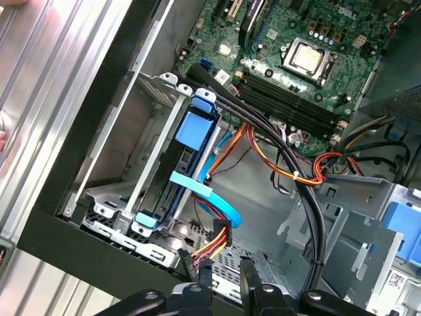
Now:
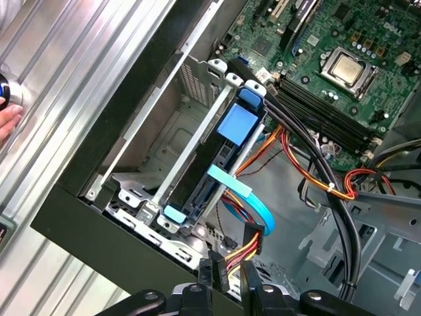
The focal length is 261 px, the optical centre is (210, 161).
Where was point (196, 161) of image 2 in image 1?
[160, 169]
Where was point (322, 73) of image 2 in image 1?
[284, 65]
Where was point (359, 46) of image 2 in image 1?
[316, 34]
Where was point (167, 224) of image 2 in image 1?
[141, 230]
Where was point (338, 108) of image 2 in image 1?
[303, 96]
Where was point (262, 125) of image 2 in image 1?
[218, 127]
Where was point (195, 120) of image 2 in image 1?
hidden
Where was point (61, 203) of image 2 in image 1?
[41, 223]
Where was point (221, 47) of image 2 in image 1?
[184, 53]
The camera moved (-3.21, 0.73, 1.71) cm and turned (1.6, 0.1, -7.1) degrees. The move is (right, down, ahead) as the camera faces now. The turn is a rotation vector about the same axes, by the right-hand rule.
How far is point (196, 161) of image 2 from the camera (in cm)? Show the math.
Same point in image 1: (160, 169)
Lens distortion: small
With the camera's turn undone = (160, 169) rotated by (-1.6, -0.1, 7.1) degrees = (158, 170)
Shift in x = 158 − 196 = -38 px
Pixels from centre = 158 − 210 = -52 px
Depth = (focal length × move right − pixels from centre × move ahead) / shift = (261 × (-3.21) − (-52) × 1.71) / (-38) = (-837.81 − (-88.92)) / (-38) = -748.89 / (-38) = 19.7 cm
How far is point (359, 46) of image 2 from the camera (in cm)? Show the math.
Same point in image 1: (316, 34)
Lens distortion: small
With the camera's turn undone = (316, 34) rotated by (-1.6, -0.1, 7.1) degrees = (328, 57)
Shift in x = 328 − 359 = -31 px
Pixels from centre = 328 − 210 = 118 px
Depth = (focal length × move right − pixels from centre × move ahead) / shift = (261 × (-3.21) − 118 × 1.71) / (-31) = (-837.81 − 201.78) / (-31) = -1039.59 / (-31) = 33.5 cm
